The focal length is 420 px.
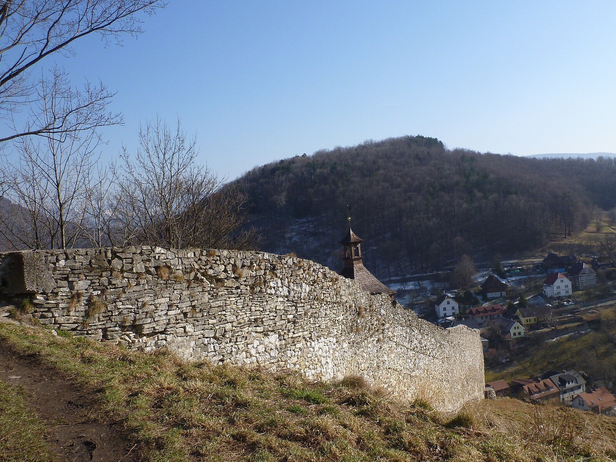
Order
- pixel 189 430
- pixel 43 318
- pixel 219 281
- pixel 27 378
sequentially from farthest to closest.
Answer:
1. pixel 219 281
2. pixel 43 318
3. pixel 27 378
4. pixel 189 430

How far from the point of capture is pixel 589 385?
108 feet

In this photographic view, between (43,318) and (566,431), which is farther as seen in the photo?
(43,318)

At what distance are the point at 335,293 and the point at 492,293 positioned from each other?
54216 mm

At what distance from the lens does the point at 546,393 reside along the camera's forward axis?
28937 mm

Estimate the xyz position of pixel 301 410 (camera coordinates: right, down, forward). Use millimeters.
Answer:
(-70, 2186, 5122)

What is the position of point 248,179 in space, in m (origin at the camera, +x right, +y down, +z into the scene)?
(-8.42, -7.32, 61.25)

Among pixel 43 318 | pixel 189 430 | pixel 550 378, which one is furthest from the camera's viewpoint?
pixel 550 378

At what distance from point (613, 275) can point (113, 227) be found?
62768mm

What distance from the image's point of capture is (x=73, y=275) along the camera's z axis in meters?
6.51

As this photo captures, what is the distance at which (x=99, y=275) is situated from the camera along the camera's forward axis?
6.67 m

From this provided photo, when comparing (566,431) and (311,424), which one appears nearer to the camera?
(311,424)

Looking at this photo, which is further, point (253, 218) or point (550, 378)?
point (253, 218)

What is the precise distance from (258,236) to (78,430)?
69.2ft

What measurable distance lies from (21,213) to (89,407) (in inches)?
552

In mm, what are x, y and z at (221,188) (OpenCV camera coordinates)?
(-4573, -2250, 22857)

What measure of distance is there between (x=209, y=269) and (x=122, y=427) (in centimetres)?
378

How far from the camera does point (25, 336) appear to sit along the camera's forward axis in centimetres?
606

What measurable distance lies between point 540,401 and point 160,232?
52.1 ft

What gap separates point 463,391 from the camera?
17779mm

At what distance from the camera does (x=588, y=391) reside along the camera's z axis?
32270 millimetres

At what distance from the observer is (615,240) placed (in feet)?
223

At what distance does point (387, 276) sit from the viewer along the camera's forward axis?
6626 centimetres
